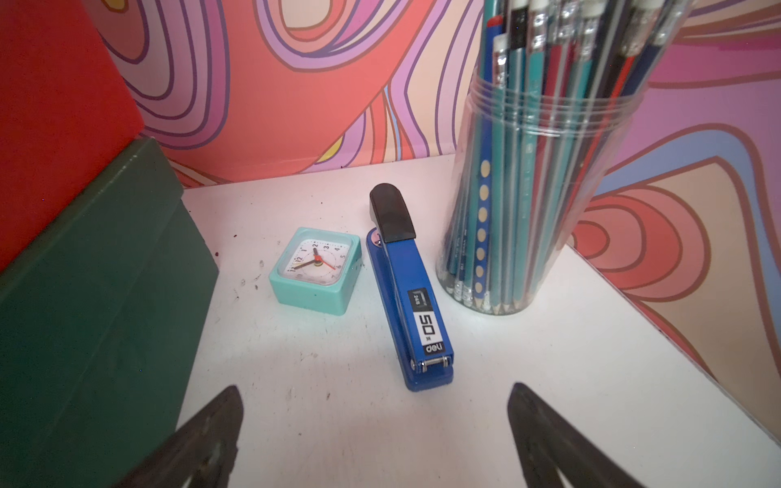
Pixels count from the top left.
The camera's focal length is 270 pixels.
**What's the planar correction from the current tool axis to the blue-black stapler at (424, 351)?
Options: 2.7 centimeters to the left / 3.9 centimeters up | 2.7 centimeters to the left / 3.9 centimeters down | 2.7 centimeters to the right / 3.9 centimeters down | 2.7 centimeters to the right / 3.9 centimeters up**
2.7 centimeters to the right / 3.9 centimeters down

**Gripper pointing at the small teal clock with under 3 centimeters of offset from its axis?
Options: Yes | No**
No

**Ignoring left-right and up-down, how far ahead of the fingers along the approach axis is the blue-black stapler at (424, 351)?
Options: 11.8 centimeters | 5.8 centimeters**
5.8 centimeters

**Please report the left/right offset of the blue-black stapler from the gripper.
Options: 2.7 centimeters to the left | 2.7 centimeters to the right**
2.7 centimeters to the right

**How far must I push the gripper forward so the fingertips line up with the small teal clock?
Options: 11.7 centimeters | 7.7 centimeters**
11.7 centimeters

